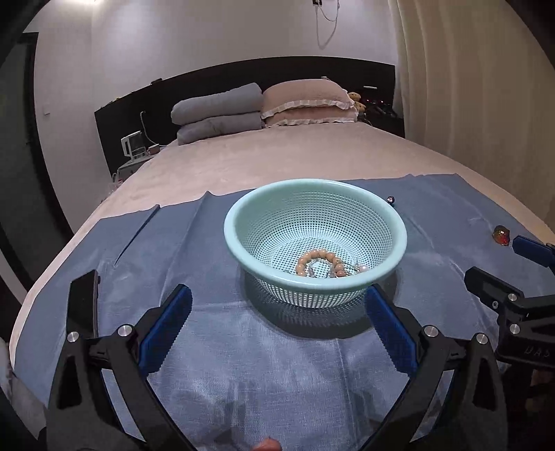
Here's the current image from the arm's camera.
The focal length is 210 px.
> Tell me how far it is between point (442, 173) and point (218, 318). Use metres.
0.713 m or so.
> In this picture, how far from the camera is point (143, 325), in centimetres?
6.6 cm from the camera.
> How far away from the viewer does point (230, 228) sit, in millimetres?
It's about 224 mm away.
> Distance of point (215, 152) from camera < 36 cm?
no
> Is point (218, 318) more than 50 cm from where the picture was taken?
no
